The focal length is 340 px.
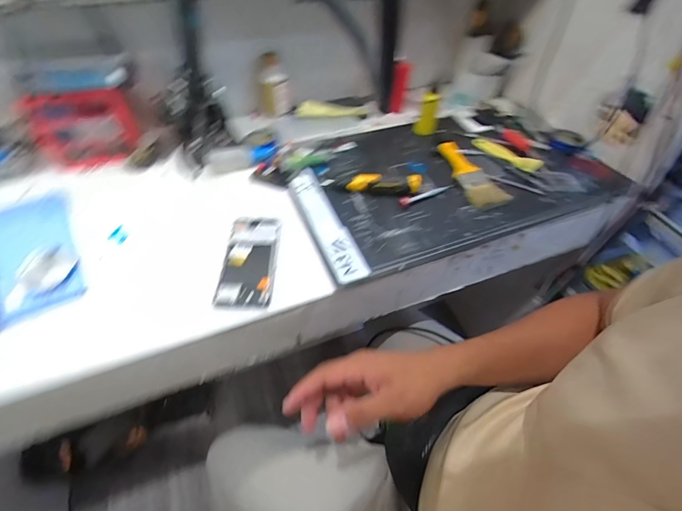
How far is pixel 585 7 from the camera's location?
1.836 ft

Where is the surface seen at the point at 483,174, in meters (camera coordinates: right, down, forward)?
(0.244, -0.139, 0.591)

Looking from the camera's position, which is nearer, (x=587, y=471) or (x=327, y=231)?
(x=587, y=471)

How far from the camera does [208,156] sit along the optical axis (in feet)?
1.925

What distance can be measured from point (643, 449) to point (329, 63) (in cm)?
74.0

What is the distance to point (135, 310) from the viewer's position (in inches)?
17.24

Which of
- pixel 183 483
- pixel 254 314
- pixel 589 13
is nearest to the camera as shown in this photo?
pixel 254 314

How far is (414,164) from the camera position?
25.04 inches

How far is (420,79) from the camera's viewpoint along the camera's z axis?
0.810 meters

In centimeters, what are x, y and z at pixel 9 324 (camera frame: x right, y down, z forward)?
(-38.4, 8.0, 39.8)

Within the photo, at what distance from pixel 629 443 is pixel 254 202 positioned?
1.681 feet

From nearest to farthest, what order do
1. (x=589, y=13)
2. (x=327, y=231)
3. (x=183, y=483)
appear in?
1. (x=327, y=231)
2. (x=589, y=13)
3. (x=183, y=483)

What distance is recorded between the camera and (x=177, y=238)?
51.4cm

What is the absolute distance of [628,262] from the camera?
97.5 centimetres

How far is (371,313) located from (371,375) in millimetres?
209

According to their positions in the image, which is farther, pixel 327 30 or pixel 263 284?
pixel 327 30

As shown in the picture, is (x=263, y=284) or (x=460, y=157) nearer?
(x=263, y=284)

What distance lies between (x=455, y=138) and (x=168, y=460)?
1091 mm

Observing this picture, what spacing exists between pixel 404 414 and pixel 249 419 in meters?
0.868

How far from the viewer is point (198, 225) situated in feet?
1.752

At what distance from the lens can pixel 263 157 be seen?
603mm

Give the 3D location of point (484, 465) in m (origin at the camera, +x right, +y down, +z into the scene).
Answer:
(0.137, 0.201, 0.329)

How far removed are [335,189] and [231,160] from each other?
0.622 ft
